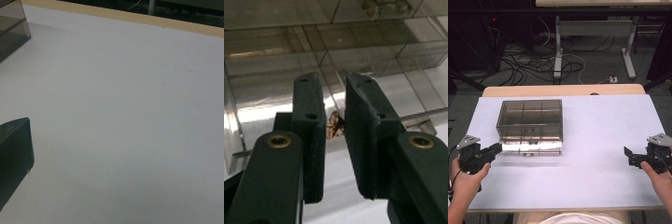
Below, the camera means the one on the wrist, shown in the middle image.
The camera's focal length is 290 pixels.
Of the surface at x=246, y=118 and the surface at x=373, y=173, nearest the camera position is the surface at x=373, y=173.
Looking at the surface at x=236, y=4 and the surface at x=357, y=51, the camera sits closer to the surface at x=236, y=4.
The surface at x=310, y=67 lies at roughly 8.5 inches from the camera.
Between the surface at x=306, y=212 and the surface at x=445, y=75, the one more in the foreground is the surface at x=306, y=212.
